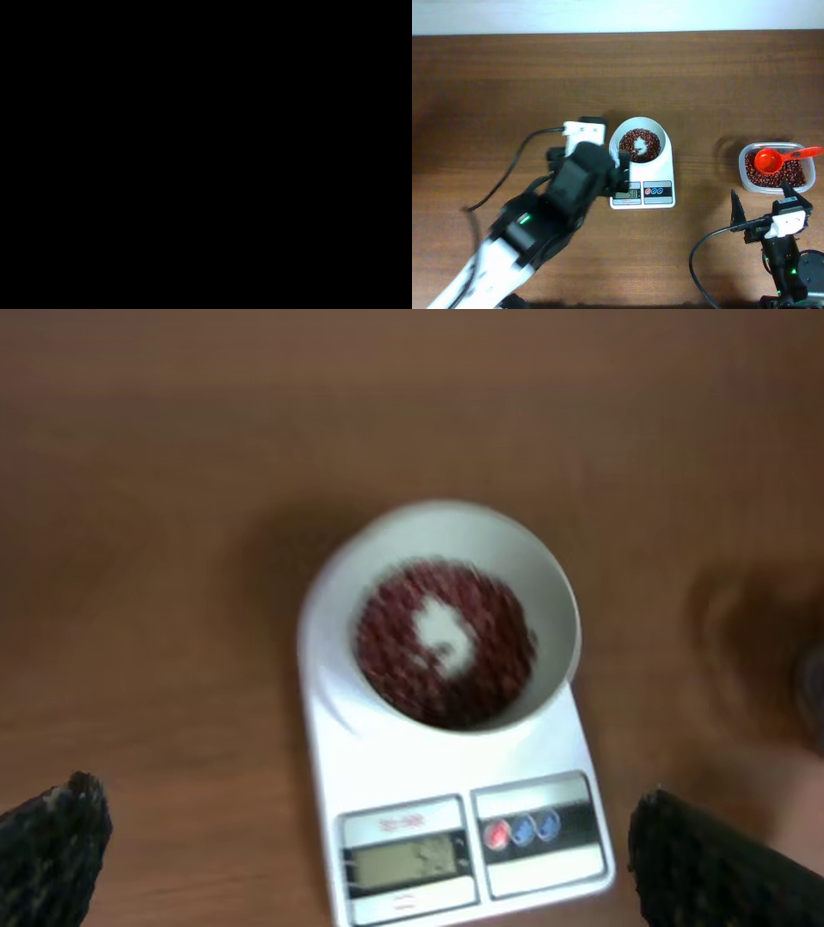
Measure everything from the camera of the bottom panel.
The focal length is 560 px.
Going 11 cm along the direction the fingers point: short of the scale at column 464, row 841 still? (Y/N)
Y

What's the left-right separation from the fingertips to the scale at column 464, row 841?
Right: 4.5 cm

